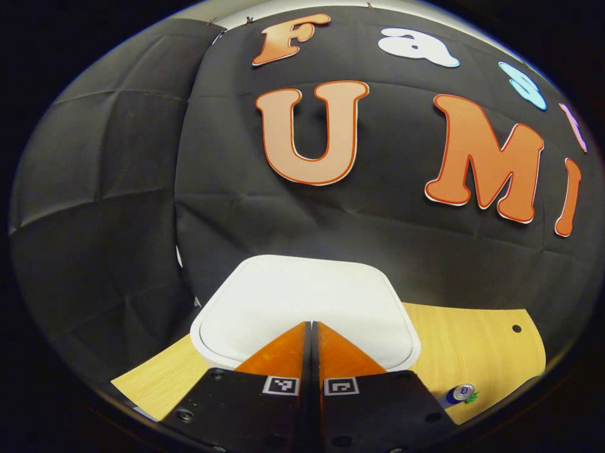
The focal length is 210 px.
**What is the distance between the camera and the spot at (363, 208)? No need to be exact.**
Approximately 0.53 metres.

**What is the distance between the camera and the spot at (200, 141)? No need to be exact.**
Approximately 0.62 metres.

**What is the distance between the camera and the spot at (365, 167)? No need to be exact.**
Approximately 0.48 metres.

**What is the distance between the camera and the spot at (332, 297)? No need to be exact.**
Approximately 0.23 metres.

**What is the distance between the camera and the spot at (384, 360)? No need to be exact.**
Approximately 0.13 metres.

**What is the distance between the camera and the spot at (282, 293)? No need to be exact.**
Approximately 0.23 metres.

